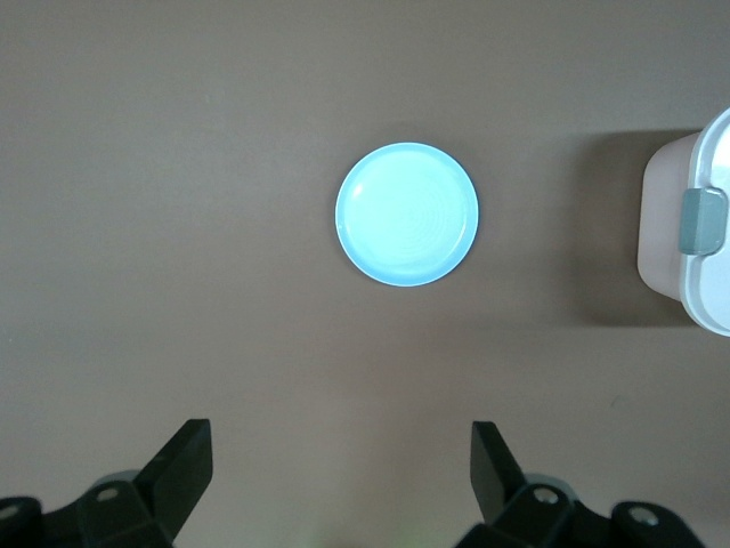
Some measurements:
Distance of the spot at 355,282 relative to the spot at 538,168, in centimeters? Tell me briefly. Roughly 28.7 centimeters.
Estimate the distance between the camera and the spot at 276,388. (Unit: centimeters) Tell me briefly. Approximately 64.2 centimeters.
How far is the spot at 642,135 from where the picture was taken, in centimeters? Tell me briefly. 56.6 centimeters, roughly.
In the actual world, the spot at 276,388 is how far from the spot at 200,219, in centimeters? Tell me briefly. Approximately 26.3 centimeters.
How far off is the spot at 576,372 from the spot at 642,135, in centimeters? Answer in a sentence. I'd say 32.8 centimeters.
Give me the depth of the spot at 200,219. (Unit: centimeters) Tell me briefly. Around 60.8 centimeters.
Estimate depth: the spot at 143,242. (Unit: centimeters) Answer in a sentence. It's 61.6 centimeters away.
